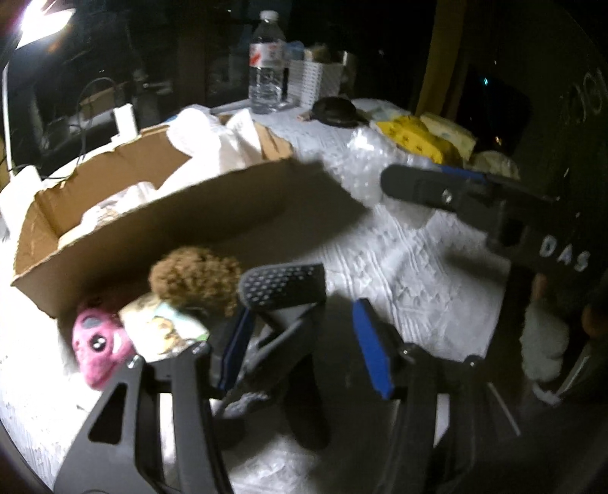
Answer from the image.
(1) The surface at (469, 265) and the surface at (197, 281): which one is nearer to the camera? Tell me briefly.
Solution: The surface at (197, 281).
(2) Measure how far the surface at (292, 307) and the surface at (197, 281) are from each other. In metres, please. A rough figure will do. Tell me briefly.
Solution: Close to 0.06 m.
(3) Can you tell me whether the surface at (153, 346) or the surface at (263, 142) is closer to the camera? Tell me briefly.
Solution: I'd say the surface at (153, 346).
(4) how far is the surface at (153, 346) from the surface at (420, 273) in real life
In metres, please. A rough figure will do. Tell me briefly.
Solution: 0.22 m
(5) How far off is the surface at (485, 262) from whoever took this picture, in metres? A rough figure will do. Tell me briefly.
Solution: Roughly 0.22 m from the viewpoint.
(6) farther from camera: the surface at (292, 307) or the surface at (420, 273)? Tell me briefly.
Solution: My answer is the surface at (420, 273).
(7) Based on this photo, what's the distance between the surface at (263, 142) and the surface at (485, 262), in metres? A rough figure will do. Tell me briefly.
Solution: Around 0.29 m.
